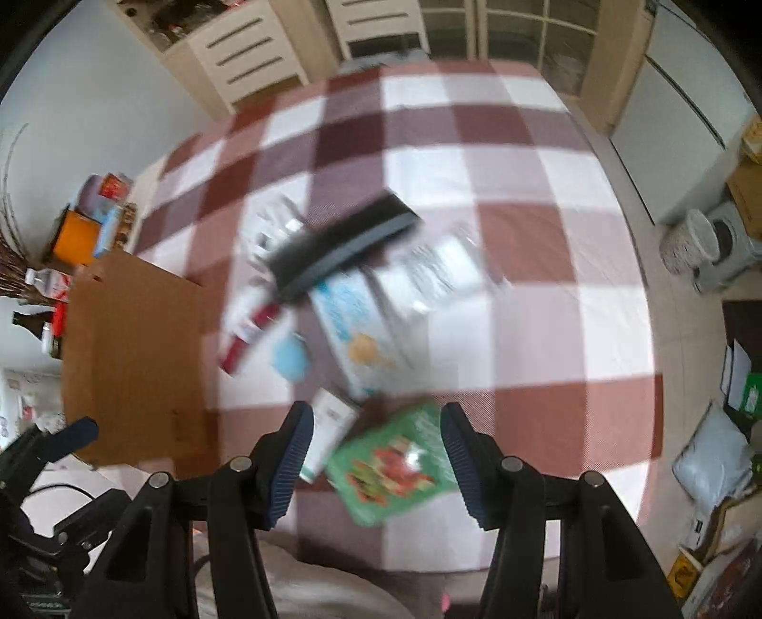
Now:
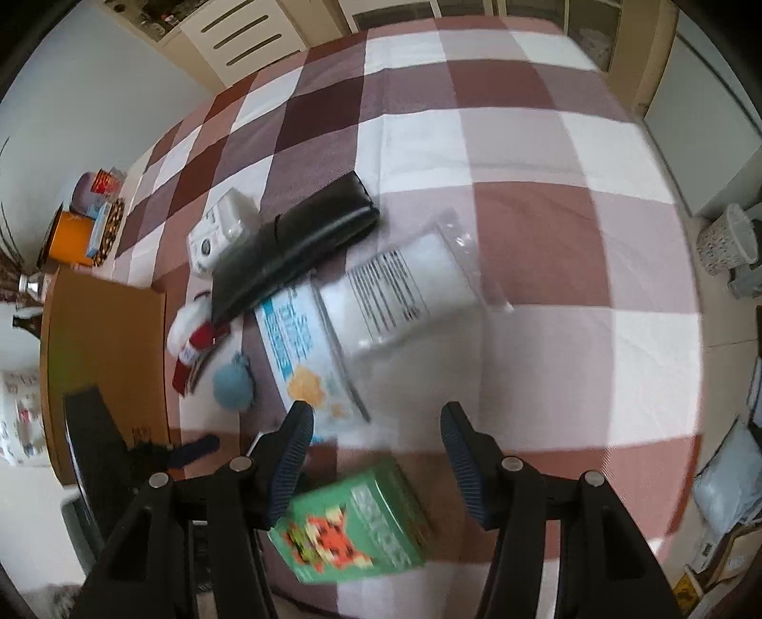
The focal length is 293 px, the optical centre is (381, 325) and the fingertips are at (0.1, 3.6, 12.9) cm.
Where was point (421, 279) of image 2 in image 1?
[451, 266]
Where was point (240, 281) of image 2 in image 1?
[299, 268]
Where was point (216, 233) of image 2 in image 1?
[274, 230]
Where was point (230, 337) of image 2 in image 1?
[284, 316]
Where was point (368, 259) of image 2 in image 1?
[403, 254]
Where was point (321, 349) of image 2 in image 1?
[376, 320]
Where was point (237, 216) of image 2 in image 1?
[293, 218]
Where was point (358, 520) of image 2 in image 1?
[419, 444]
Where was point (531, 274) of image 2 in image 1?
[520, 264]
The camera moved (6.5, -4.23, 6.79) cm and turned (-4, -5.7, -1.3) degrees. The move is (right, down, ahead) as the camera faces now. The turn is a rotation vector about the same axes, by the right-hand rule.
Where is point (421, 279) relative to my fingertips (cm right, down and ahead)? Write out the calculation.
In image 1: (451, 266)
Lens distortion: small
With the camera's turn undone = (451, 266) rotated by (4, 5.7, 1.3) degrees = (486, 244)
Shift in x = 486 - 421 = 65 px
Pixels from centre = 486 - 381 = 105 px
Depth = (focal length * move right - pixels from centre * move ahead) / shift = (293 * 6.5 - 105 * 6.79) / 65 = (1904.5 - 712.95) / 65 = 1191.55 / 65 = 18.3 cm
Right of the camera = (x - centre x) * depth / focal length = (421 - 381) * 18.3 / 293 = 2.5 cm
Down from the camera = (y - centre y) * depth / focal length = (279 - 325) * 18.3 / 293 = -2.9 cm
Offset = (right, down, depth) - fingertips = (2.5, -2.9, 18.3) - (0.1, 3.6, 12.9) = (2.4, -6.5, 5.4) cm
Would closing now pinch that exact spot? no
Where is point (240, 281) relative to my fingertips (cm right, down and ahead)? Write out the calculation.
In image 1: (299, 268)
Lens distortion: too large to triangulate
Depth by eye: about 21.4 cm
Right of the camera: about -11.3 cm
Down from the camera: about -3.6 cm
Offset = (right, down, depth) - fingertips = (-11.3, -3.6, 21.4) - (0.1, 3.6, 12.9) = (-11.4, -7.2, 8.5) cm
Would closing now pinch that exact spot? no
